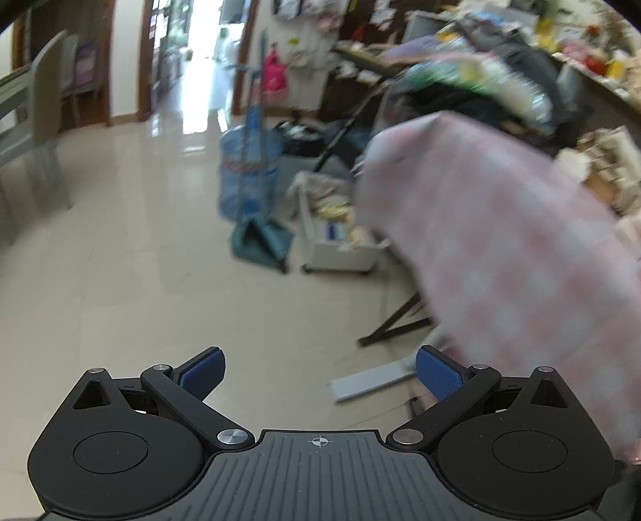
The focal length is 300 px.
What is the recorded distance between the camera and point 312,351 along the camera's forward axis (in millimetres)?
855

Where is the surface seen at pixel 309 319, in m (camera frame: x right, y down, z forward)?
(-0.041, 0.132, 0.927)

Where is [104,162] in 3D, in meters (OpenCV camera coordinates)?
(-1.262, -0.664, 1.309)

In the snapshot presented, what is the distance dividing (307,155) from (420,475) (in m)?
1.35

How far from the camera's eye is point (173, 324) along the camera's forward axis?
801 mm

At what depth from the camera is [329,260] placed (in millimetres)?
1017

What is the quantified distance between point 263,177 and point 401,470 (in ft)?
3.69

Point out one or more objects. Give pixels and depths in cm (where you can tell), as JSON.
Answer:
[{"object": "pink checked tablecloth", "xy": [500, 261], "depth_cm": 23.9}, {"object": "teal dustpan", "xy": [260, 245], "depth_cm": 102.8}, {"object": "blue water bottle", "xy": [248, 172]}]

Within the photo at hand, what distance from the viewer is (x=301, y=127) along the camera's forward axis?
1325mm

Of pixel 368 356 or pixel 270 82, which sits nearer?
pixel 368 356

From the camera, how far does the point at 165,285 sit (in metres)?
0.89

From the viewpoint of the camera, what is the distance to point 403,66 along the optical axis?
0.63 meters

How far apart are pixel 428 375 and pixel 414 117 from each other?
0.67 metres

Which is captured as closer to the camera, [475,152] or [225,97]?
[475,152]

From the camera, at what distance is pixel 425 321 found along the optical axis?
1.01 metres

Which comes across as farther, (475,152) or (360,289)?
(360,289)

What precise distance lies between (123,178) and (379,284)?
1347 mm

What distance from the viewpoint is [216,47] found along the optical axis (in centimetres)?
195.0
